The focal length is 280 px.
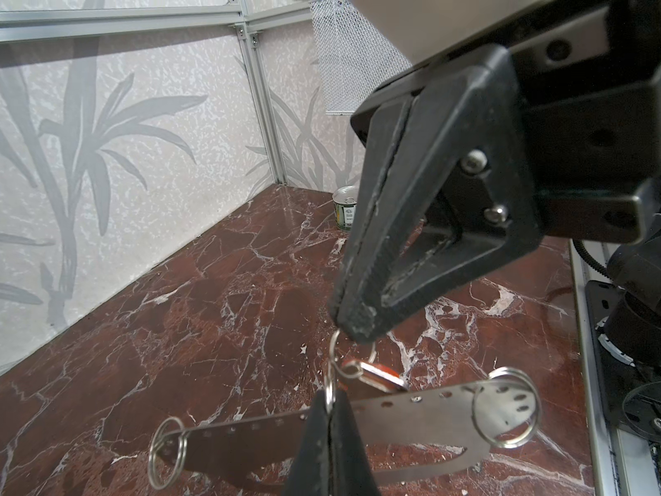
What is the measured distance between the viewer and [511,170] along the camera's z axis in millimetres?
89

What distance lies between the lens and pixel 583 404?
0.950 ft

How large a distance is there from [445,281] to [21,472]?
1.612 feet

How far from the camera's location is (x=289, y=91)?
0.730m

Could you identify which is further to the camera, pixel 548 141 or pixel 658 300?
pixel 658 300

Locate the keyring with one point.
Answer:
[384,377]

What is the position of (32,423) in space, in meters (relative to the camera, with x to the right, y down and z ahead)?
(-0.376, 0.206, 0.354)

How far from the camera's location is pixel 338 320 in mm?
89

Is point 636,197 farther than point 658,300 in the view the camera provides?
No

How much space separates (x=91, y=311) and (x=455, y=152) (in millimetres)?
661

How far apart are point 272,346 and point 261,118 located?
0.625 meters

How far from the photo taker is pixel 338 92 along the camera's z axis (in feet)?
1.986

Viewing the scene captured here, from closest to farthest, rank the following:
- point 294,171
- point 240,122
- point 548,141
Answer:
point 548,141 → point 240,122 → point 294,171

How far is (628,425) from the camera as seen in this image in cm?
25.9

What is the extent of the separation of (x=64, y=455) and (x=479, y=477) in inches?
17.58

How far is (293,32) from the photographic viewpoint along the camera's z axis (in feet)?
2.114

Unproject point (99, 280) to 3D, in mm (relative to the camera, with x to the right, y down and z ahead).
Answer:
(-444, 59, 538)

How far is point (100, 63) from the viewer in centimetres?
48.1
